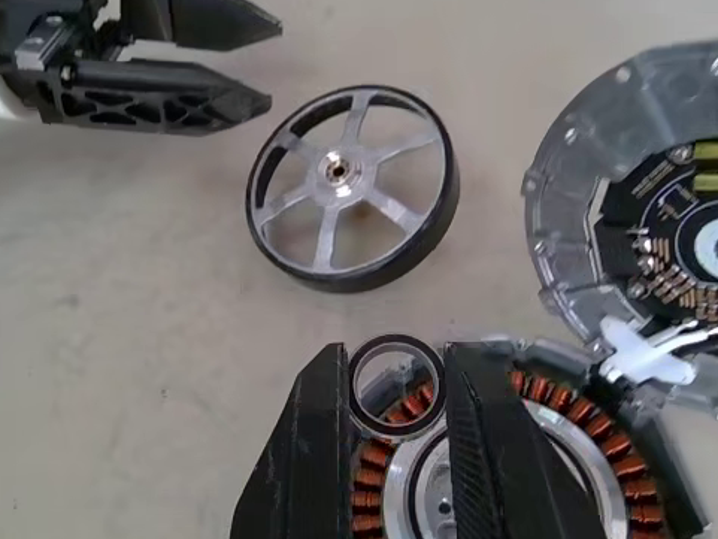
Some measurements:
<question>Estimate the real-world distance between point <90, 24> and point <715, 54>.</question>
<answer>roughly 19.4 centimeters</answer>
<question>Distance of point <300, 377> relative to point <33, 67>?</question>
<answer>roughly 15.6 centimeters</answer>
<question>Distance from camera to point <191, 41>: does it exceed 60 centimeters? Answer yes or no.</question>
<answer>no</answer>
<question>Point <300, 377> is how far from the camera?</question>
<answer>roughly 8.9 centimeters</answer>
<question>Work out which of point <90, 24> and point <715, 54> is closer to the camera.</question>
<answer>point <715, 54></answer>
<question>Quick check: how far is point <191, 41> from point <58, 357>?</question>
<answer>roughly 14.1 centimeters</answer>
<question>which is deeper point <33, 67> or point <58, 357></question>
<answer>point <58, 357></answer>
